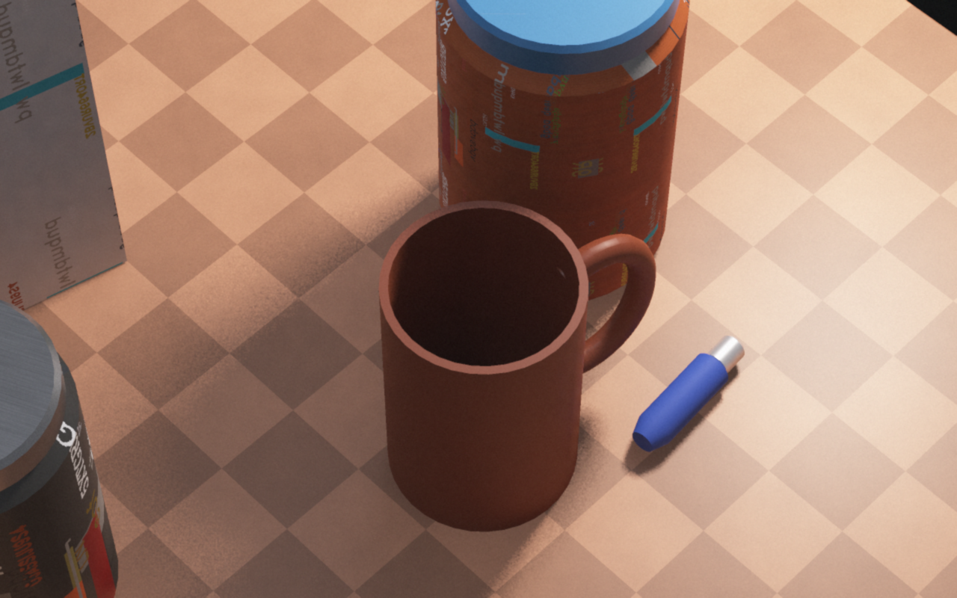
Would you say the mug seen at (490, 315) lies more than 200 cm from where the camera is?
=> no
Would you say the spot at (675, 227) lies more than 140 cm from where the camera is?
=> no
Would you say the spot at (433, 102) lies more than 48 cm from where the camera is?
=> yes
